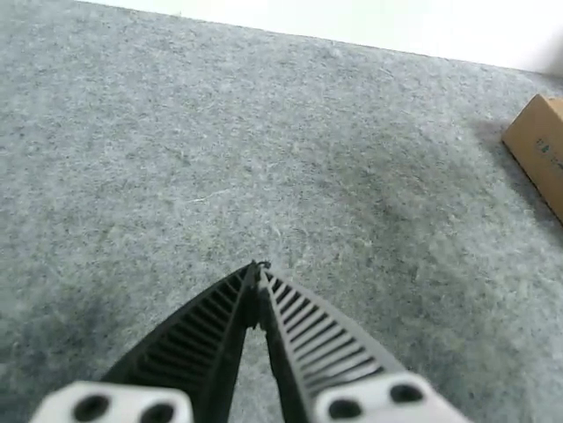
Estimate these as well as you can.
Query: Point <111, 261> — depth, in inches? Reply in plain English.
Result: Close to 8.1 in.
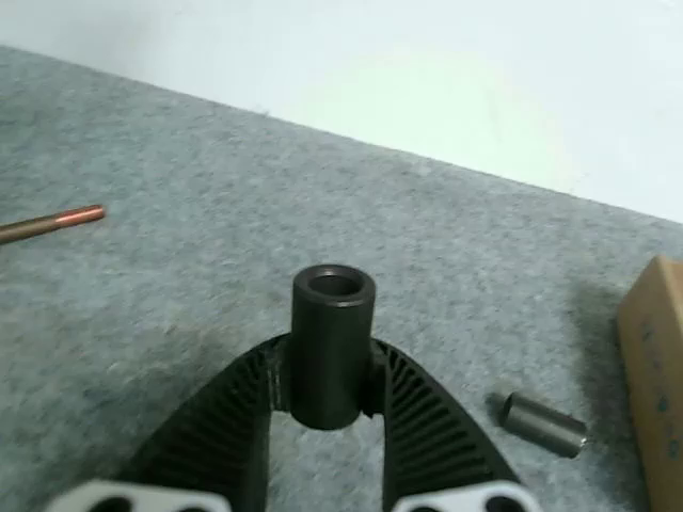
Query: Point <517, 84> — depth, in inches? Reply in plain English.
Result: Close to 15.4 in.
